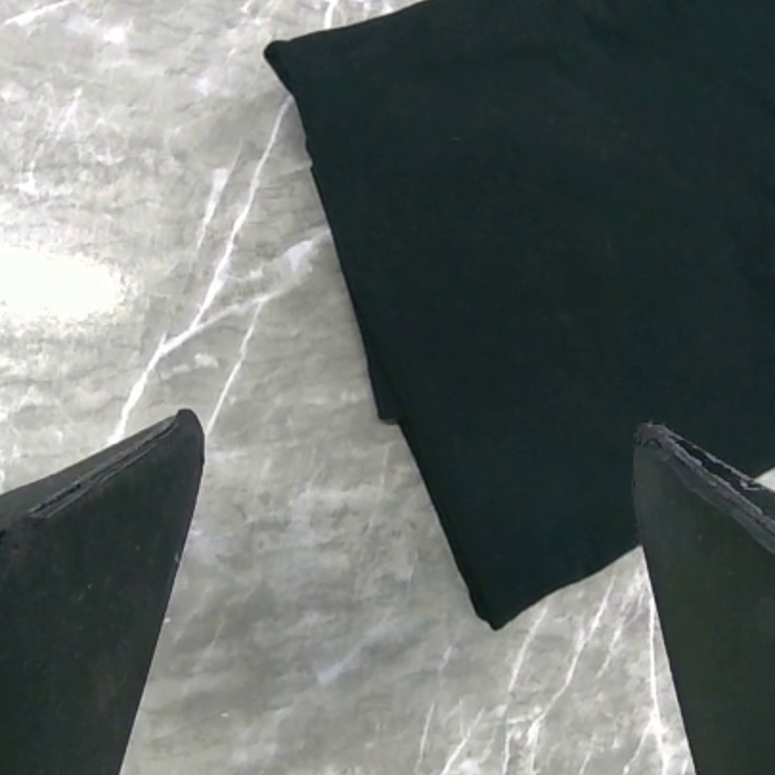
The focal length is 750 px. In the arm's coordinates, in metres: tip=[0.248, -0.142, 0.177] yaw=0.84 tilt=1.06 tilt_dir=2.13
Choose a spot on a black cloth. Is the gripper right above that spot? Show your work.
Black cloth: at (576, 157)
Spot straight below the gripper: (249, 434)
Offset right in the picture ≈ 0.142 m
Offset up in the picture ≈ 0.130 m
Picture right, in the arm's axes = (cos(yaw), sin(yaw)) = (cos(0.84), sin(0.84)) = (0.667, 0.745)
Picture up, in the arm's axes = (-sin(yaw), cos(yaw)) = (-0.745, 0.667)
Move = offset right × picture right + offset up × picture up = 0.142 × (0.667, 0.745) + 0.130 × (-0.745, 0.667) = (-0.002, 0.193) m
New position = tip + move = (0.248, -0.142) + (-0.002, 0.193) = (0.246, 0.051) m
Length of the move = √((-0.002)² + 0.193²) = 0.193 m
Lined up (within 0.02 m)? 0.193 ≥ 0.02, so no
